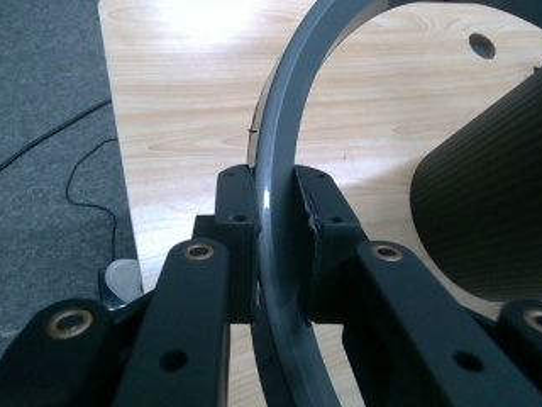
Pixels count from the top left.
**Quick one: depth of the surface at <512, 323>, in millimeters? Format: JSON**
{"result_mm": 63}

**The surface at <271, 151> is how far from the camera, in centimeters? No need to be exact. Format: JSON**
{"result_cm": 10}

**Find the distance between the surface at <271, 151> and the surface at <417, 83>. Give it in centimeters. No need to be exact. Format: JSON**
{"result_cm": 47}

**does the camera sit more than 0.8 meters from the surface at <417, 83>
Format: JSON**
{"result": false}

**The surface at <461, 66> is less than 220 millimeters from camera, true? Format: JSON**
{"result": false}

